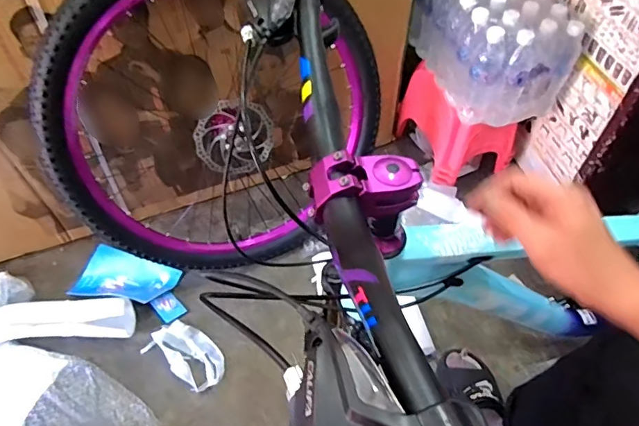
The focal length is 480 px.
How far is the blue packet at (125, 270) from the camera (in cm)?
109.1
